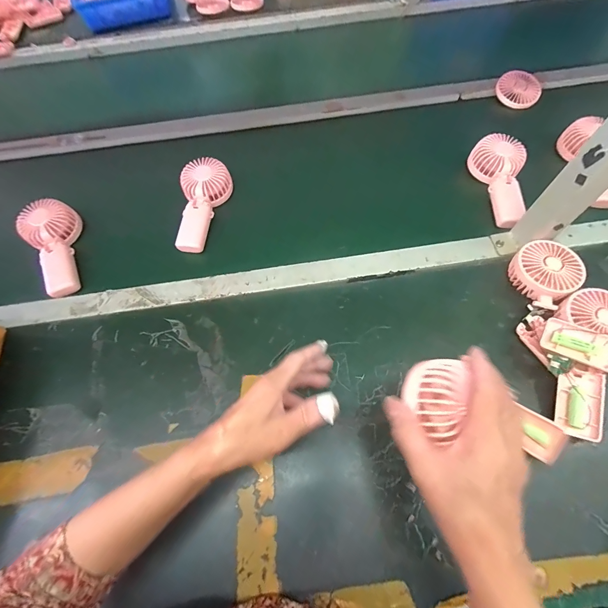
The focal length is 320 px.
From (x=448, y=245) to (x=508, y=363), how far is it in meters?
0.20

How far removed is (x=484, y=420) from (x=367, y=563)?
0.765 feet

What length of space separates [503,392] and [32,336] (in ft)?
2.05

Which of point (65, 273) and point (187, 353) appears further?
point (65, 273)

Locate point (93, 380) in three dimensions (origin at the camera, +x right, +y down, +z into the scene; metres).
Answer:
(-0.299, 0.109, 0.448)

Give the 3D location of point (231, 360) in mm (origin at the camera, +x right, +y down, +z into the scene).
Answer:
(-104, 81, 456)

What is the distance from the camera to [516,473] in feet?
0.76

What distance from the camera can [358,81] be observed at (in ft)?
3.42

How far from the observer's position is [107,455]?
1.324 feet

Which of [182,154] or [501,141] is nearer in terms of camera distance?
[501,141]

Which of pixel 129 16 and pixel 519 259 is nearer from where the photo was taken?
pixel 519 259

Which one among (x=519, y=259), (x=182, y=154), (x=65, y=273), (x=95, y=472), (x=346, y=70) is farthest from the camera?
(x=346, y=70)

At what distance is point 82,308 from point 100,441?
0.689 feet

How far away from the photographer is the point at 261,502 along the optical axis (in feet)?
1.22

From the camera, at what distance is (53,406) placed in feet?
1.42

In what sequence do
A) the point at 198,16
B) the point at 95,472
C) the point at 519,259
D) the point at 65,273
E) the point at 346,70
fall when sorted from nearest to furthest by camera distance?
the point at 95,472, the point at 519,259, the point at 65,273, the point at 198,16, the point at 346,70

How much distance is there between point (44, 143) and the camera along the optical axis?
0.68 m

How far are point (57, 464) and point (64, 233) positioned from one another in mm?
380

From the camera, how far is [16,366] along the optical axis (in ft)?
1.54

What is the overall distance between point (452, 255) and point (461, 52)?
3.027ft

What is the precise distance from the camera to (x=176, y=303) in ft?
1.63

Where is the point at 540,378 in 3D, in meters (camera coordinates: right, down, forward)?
(0.308, 0.097, 0.412)

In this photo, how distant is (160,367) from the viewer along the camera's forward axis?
1.483ft
